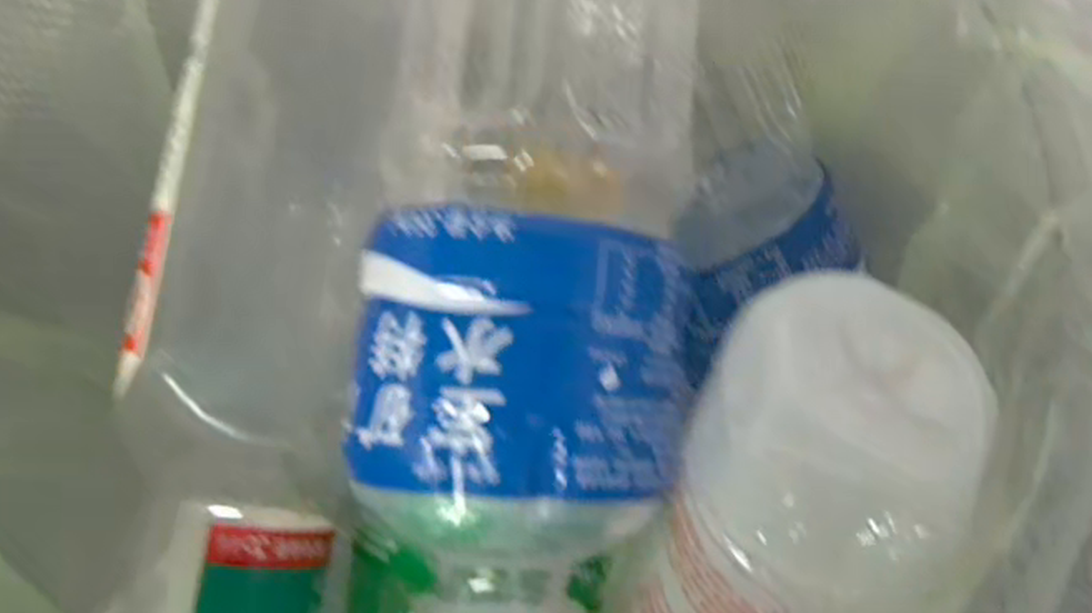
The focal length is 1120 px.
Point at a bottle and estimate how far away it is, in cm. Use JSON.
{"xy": [517, 276], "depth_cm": 20.5}
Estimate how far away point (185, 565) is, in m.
0.242
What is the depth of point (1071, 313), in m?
0.199
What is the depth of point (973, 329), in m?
0.225
